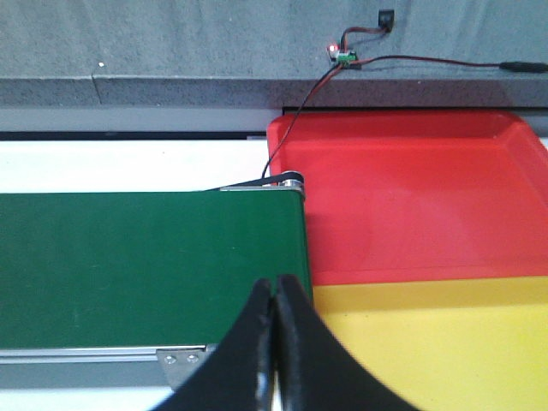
**Question:** Going by depth from the camera, is the surface at (x=313, y=342) the nearer one relative to the surface at (x=34, y=372)? (yes/no)
**Answer:** yes

**Question:** How far into the scene is the surface at (x=470, y=185), counting from the camera? Report lengths in cm.
**Answer:** 49.5 centimetres from the camera.

**Question:** Between the surface at (x=278, y=302) and the surface at (x=318, y=369), which is at greater depth?
**Answer:** My answer is the surface at (x=278, y=302).

